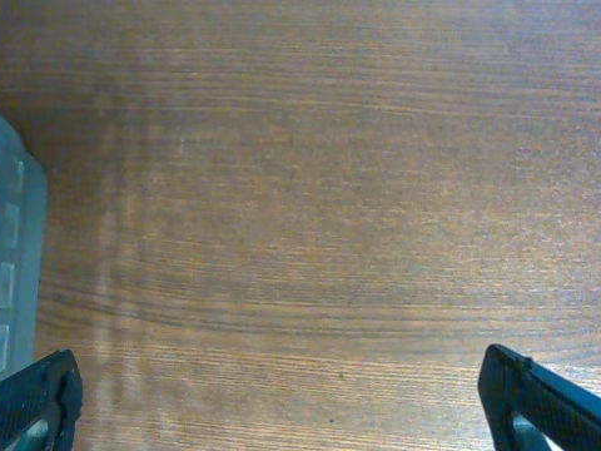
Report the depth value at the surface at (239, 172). Approximately 301 mm
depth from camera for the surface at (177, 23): Approximately 329 mm
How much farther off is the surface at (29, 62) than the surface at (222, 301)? Approximately 44 mm
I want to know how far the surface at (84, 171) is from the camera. Approximately 304 mm
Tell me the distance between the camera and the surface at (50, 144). Approximately 309 mm
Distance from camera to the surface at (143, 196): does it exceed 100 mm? Yes
